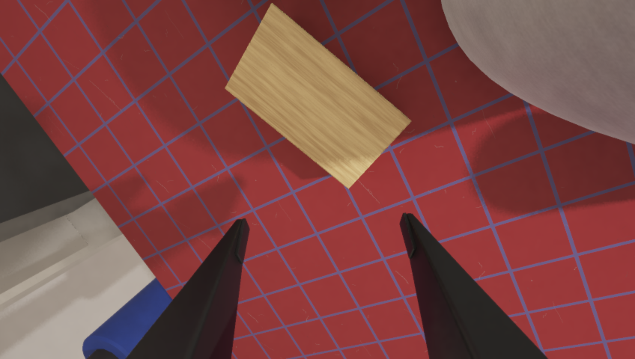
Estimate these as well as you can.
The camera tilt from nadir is 23 deg.
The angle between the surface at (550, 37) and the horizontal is 88 deg.
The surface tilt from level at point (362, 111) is 0 deg.
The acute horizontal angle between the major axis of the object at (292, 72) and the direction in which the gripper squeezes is 40 deg.
